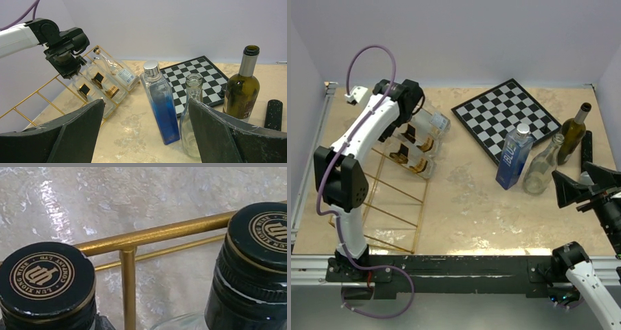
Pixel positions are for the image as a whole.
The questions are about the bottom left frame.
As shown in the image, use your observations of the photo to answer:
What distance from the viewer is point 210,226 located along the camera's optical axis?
4.83 inches

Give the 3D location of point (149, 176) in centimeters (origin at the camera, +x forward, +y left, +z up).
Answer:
(33.7, -0.4, 6.8)

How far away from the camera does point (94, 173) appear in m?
0.326

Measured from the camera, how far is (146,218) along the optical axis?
0.332 m

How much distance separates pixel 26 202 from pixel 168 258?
0.468 ft

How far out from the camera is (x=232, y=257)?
112 millimetres

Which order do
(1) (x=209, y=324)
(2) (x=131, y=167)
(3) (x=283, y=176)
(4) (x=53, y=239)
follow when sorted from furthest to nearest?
(3) (x=283, y=176)
(2) (x=131, y=167)
(4) (x=53, y=239)
(1) (x=209, y=324)

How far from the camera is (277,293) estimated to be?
0.361 ft

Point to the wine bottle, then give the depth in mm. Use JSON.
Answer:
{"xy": [46, 279], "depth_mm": 99}

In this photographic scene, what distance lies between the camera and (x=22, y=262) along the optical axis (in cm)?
10.2

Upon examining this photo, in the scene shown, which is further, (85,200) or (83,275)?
(85,200)

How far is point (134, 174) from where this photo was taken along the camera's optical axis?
1.095 ft

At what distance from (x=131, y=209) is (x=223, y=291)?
220 millimetres

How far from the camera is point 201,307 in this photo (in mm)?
337

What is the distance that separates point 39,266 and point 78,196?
22.7cm

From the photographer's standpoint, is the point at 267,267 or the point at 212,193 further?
the point at 212,193

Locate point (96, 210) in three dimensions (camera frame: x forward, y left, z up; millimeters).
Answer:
(323, 45, 35)

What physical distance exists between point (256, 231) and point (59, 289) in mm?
61
